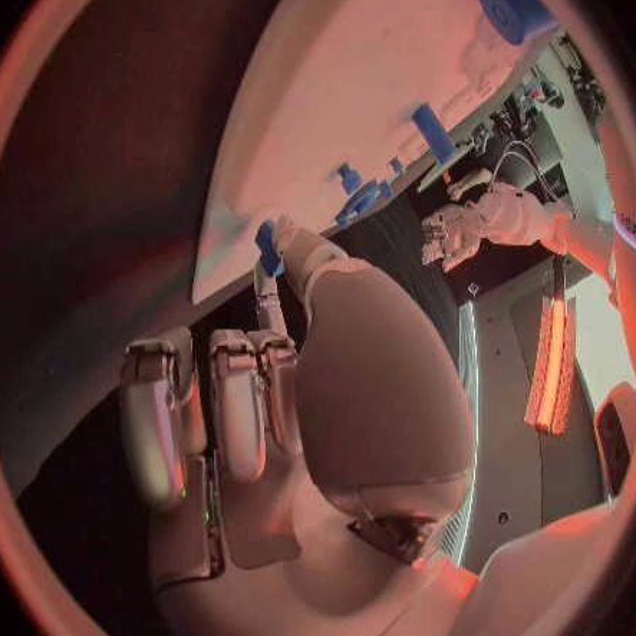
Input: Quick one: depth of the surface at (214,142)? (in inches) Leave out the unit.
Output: 2.2
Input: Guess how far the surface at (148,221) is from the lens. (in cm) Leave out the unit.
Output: 6.0
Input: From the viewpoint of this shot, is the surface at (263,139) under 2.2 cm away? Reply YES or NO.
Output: NO.
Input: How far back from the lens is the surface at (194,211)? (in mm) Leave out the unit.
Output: 81
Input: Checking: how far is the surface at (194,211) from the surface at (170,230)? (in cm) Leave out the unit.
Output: 1.5
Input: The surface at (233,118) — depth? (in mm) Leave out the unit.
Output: 50
